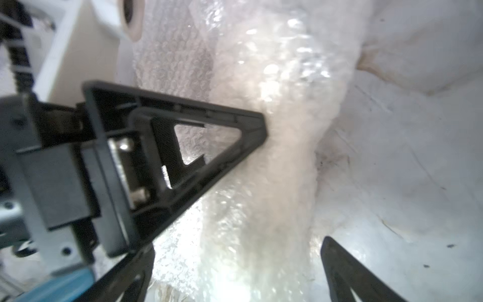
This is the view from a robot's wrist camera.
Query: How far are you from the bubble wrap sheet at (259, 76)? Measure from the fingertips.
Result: 89 mm.
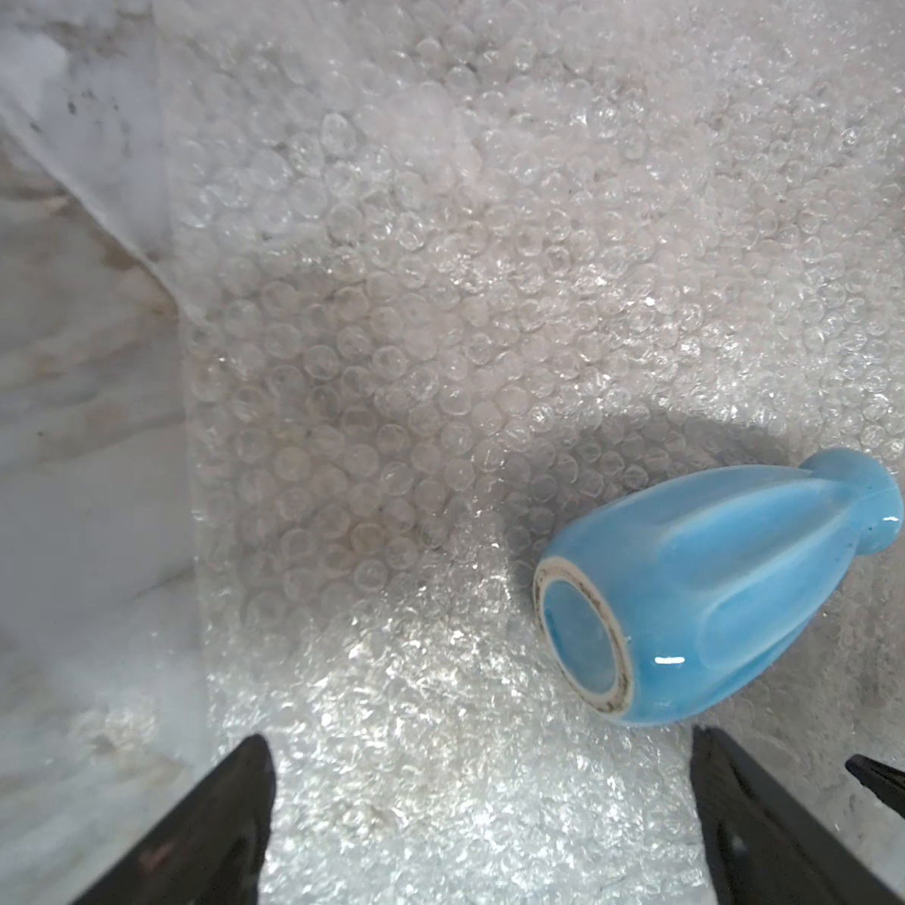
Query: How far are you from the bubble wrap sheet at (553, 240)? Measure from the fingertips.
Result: 137 mm.
